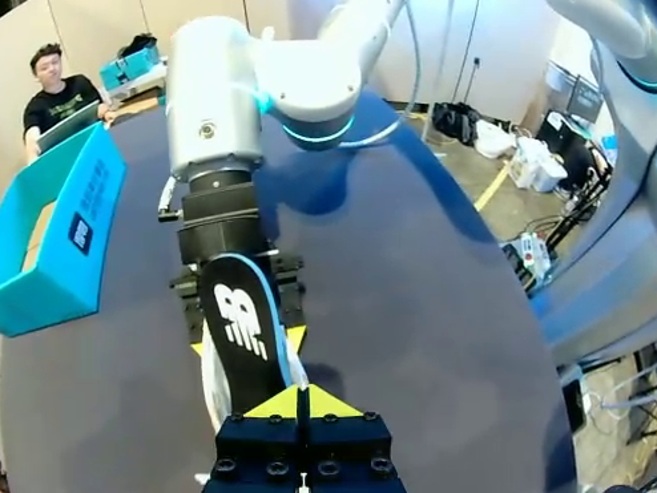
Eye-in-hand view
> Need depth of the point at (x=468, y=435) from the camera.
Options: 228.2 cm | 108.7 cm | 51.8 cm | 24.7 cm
24.7 cm
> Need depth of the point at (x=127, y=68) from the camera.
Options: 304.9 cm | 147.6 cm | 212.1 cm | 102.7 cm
102.7 cm
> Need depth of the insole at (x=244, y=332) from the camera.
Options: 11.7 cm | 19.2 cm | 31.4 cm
19.2 cm
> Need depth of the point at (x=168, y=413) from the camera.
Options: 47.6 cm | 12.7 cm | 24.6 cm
24.6 cm
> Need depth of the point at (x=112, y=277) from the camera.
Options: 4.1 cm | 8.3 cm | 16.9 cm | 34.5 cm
34.5 cm
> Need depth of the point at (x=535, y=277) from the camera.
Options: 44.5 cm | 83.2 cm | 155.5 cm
83.2 cm
